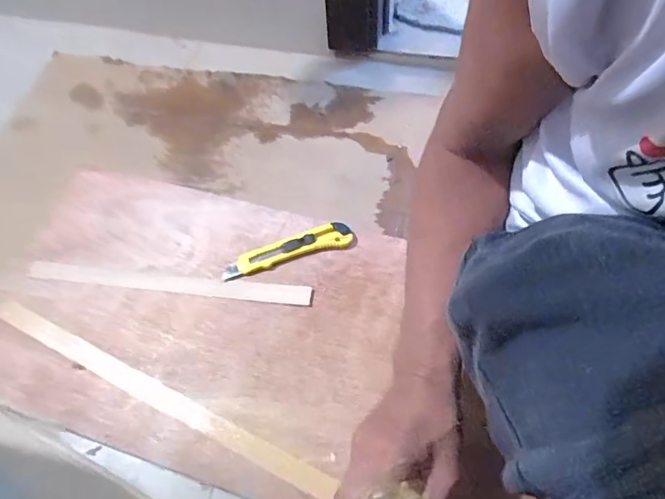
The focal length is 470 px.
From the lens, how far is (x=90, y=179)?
664 mm

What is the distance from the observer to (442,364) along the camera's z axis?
36.5cm

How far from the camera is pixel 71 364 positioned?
0.514 metres

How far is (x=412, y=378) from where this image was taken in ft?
1.211

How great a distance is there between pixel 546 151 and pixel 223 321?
0.374 metres

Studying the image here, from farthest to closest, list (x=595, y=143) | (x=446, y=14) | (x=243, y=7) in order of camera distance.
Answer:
(x=243, y=7) > (x=446, y=14) > (x=595, y=143)

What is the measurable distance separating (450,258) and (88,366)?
408 millimetres

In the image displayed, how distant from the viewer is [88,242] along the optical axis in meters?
0.598

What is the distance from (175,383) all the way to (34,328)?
18.6 centimetres

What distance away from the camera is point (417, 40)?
0.798 m

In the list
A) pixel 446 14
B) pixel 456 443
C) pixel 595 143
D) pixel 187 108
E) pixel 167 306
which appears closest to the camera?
pixel 595 143

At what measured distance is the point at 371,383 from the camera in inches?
19.53

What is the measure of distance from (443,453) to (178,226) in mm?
426

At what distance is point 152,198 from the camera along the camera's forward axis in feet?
2.096

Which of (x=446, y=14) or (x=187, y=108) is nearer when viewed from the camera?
(x=187, y=108)

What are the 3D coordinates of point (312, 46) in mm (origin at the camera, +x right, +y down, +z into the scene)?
(-44, -460, 1058)

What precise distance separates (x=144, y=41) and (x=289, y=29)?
0.293m

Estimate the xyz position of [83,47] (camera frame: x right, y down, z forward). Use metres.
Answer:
(-0.468, -0.380, 0.878)

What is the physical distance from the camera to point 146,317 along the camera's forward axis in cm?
54.4

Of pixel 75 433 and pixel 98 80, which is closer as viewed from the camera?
pixel 75 433

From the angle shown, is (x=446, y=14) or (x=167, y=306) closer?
(x=167, y=306)

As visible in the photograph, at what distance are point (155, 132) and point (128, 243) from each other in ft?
0.692

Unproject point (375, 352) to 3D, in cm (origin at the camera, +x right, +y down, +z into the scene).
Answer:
(4.7, 11.3, 51.5)
